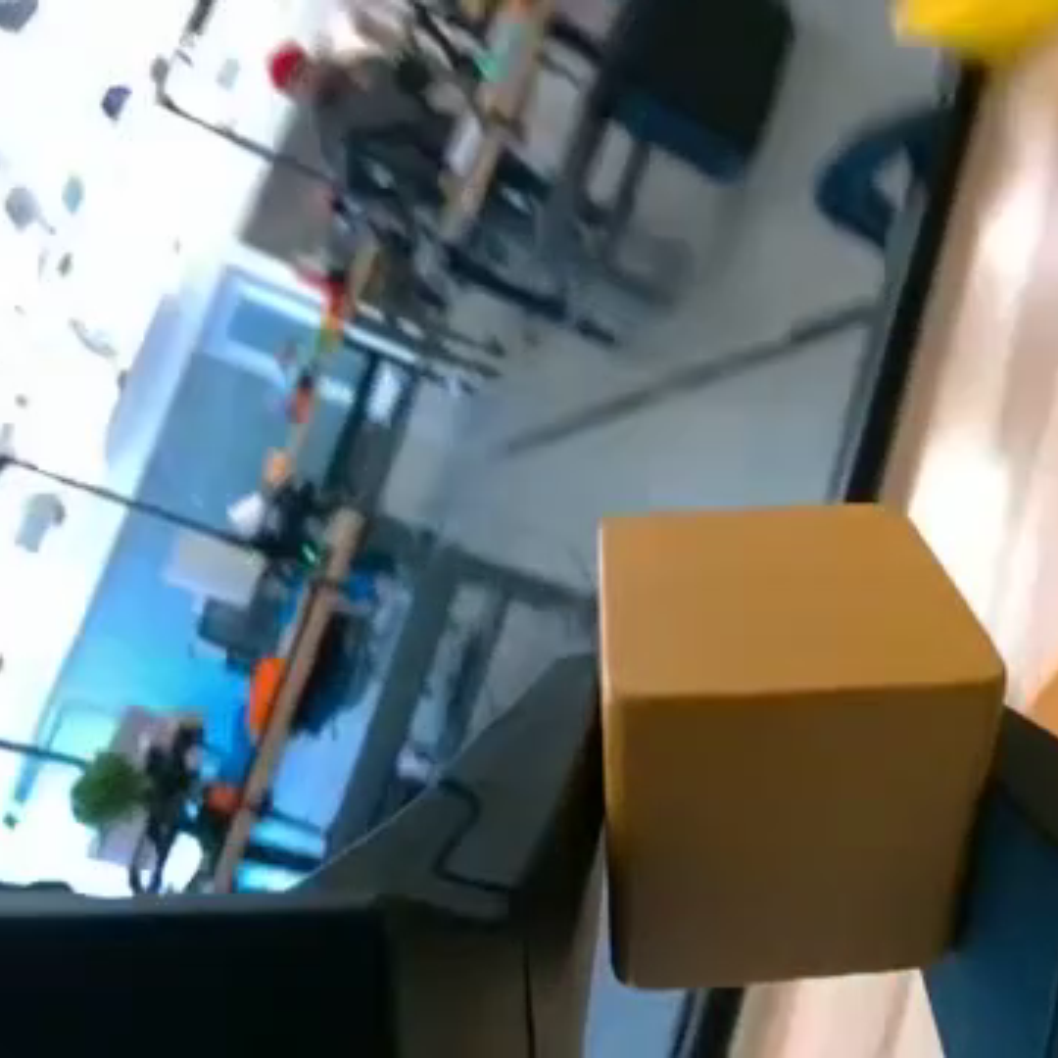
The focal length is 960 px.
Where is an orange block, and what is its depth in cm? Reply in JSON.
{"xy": [803, 665], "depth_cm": 7.2}
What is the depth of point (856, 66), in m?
2.939
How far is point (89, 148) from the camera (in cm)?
346.8
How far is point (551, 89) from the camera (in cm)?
367.5
